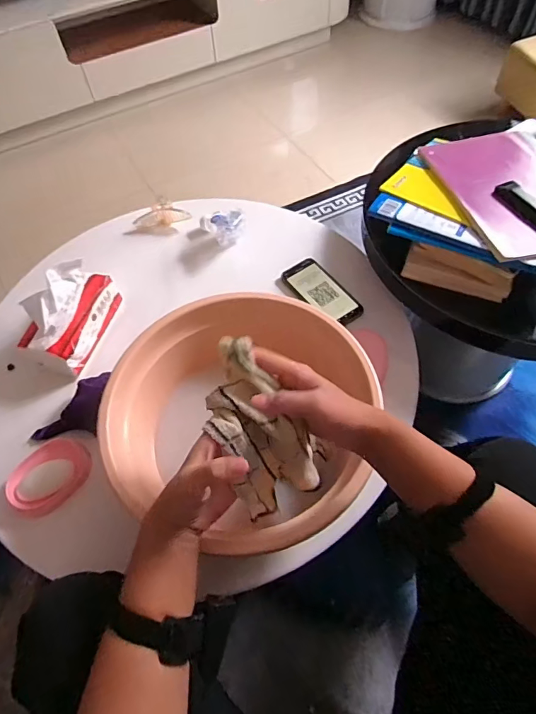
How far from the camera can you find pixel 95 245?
0.925m

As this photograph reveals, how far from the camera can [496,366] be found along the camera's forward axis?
1.197 meters

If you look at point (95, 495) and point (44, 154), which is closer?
point (95, 495)

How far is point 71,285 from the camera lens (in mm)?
762

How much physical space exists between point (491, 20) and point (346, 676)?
2.821 m

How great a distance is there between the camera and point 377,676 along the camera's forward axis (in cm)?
85.9

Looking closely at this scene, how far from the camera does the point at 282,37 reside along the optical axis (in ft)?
6.753

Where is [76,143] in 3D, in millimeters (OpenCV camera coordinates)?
(-849, -949, 1942)

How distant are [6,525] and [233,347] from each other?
1.447 ft

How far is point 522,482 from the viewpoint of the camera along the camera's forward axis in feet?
1.685

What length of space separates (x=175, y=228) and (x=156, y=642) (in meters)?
0.776

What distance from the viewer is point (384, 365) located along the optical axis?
2.424 ft

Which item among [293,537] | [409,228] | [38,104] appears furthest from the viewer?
[38,104]

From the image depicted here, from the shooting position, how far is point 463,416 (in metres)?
1.152

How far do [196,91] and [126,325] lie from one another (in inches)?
64.75

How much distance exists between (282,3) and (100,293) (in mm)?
1907

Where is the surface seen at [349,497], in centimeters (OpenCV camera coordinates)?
(9.6, 16.6, 51.6)

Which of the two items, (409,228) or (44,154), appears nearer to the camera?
(409,228)

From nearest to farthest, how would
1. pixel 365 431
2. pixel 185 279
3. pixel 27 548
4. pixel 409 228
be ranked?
pixel 365 431, pixel 27 548, pixel 409 228, pixel 185 279

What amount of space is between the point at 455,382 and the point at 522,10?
6.661ft

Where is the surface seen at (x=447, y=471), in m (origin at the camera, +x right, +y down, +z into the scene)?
(0.173, 0.110, 0.421)

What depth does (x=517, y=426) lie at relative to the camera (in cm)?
115.3

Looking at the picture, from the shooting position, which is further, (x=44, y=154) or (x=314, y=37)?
(x=314, y=37)
